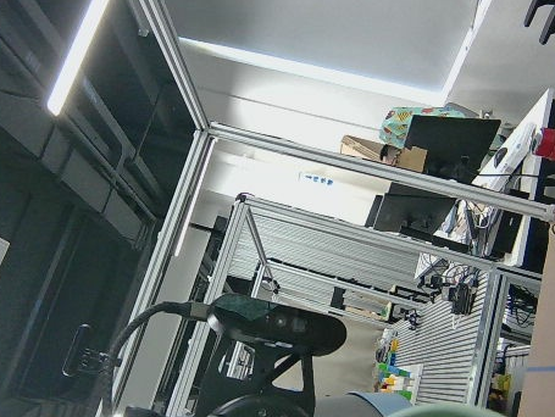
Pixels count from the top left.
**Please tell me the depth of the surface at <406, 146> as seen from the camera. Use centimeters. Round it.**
230

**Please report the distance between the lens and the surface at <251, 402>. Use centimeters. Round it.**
33

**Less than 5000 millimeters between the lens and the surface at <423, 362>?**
Yes

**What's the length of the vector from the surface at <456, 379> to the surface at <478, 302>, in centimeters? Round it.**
29

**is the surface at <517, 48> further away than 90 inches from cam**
Yes

